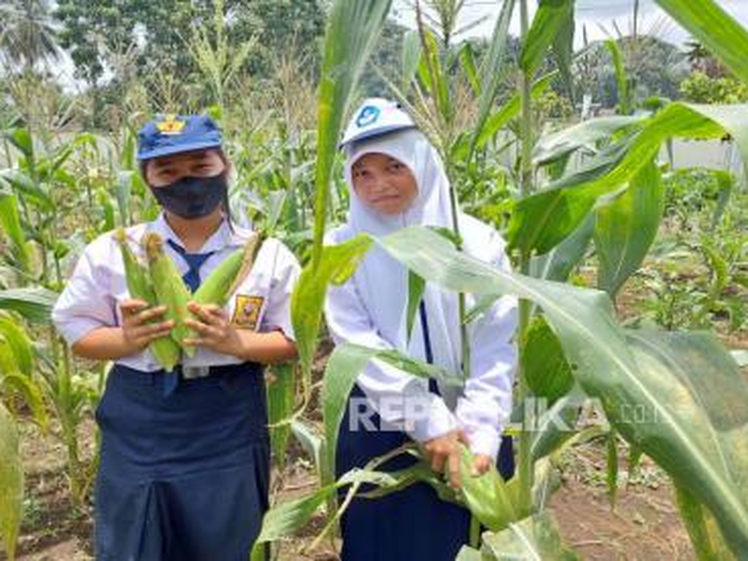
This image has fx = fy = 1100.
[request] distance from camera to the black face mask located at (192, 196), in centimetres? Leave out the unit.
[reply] 221.2
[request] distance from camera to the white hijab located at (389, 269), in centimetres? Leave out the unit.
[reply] 216.4
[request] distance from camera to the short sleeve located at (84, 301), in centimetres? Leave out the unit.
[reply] 222.0
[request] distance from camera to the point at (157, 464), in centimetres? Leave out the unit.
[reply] 222.7
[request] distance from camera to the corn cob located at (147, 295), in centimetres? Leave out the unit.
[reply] 214.8
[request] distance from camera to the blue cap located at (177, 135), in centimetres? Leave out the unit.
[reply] 217.8
